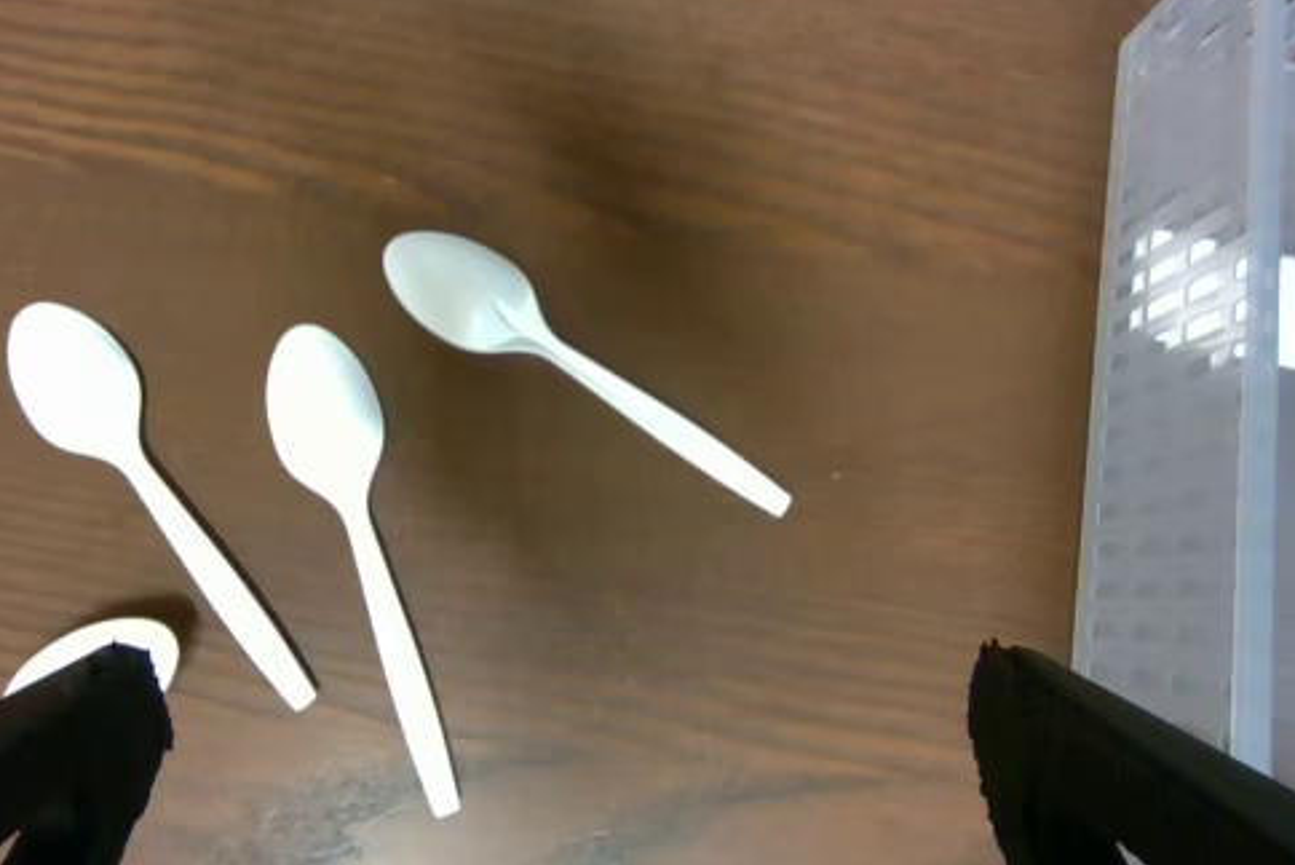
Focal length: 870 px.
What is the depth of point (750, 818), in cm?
28.0
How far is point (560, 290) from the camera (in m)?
0.316
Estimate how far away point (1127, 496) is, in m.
0.283
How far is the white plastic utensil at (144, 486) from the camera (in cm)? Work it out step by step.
True size ≈ 16.6 cm
Edges: (25, 308), (293, 709)
Size in the image = √((293 − 25)² + (709 − 308)²) = 482 px
Distance = focal length × true size / size in the image = 870 × 16.6 / 482 = 30.0 cm
